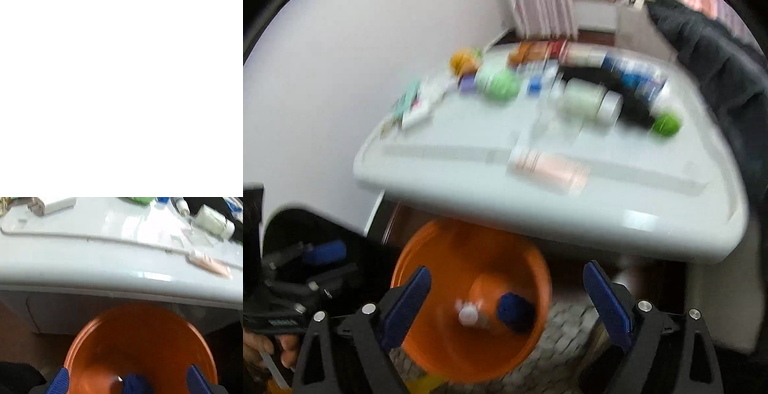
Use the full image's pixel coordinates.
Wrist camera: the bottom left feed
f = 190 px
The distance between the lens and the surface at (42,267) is 18.8 centimetres.
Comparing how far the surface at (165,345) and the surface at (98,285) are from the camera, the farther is the surface at (165,345).
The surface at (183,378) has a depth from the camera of 32.4 centimetres.
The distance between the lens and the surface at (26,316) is 34.8 centimetres.
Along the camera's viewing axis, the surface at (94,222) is 24.6 centimetres out.
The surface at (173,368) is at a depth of 35.1 centimetres.
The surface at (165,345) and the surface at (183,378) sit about 7.5 centimetres from each other.
